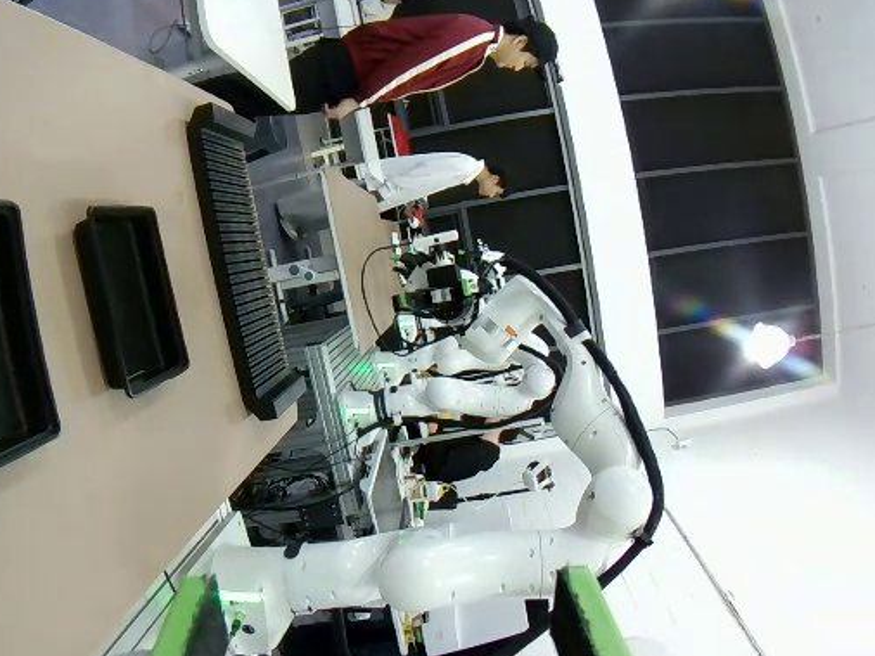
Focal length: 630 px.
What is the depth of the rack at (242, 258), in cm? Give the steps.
Physical size ≈ 49.2 cm
Edge pixels: (209, 106), (276, 416)
Size in the image = √((276 − 209)² + (416 − 106)²) = 317 px
Distance from the camera = focal length × physical size / size in the image = 630 × 49.2 / 317 = 97.8 cm
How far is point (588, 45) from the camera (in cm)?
446.1
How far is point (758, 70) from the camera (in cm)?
427.9
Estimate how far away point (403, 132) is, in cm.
462.2
